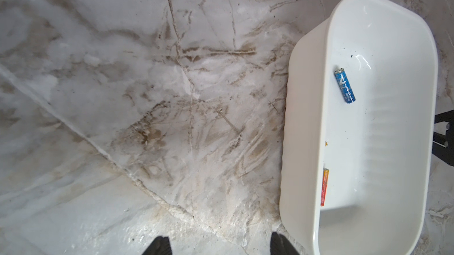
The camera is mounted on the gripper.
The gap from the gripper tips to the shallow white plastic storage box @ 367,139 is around 26 cm.
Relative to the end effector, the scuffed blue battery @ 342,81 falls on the right.
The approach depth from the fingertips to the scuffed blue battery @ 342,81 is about 18 cm.
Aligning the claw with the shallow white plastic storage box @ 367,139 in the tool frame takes 20 cm right and 4 cm down.
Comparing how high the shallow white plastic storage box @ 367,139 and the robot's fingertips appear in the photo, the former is higher.
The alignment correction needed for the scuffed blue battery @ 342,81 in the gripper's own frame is 15 cm right and 4 cm up.
